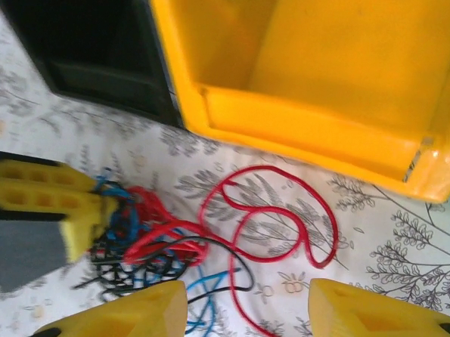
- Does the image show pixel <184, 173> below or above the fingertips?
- Above.
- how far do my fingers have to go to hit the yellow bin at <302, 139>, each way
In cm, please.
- Right by 2.4 cm, then up by 3.5 cm, then forward by 5.0 cm.
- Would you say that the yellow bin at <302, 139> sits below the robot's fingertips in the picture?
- No.
